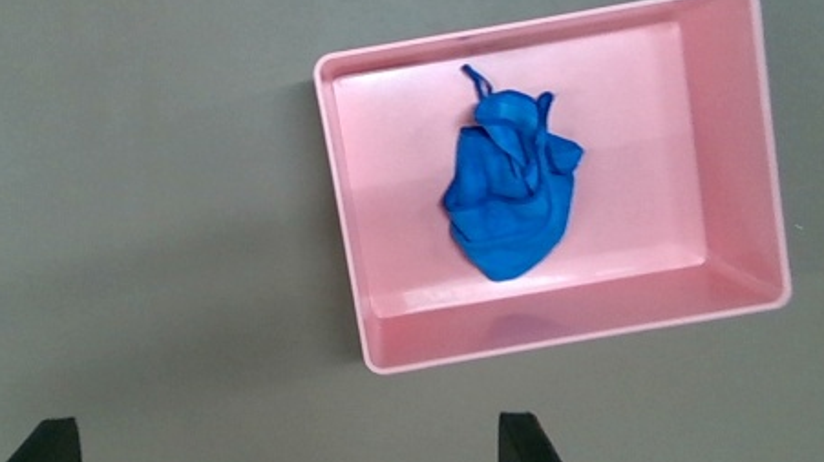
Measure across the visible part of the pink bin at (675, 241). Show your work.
Real size ≈ 34.6 cm
Opposite edges: (340, 217), (772, 143)
Size in the image = √((772 - 340)² + (217 - 143)²) = 438 px
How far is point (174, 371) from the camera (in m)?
0.64
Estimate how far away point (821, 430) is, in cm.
64.3
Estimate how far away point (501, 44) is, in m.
0.60
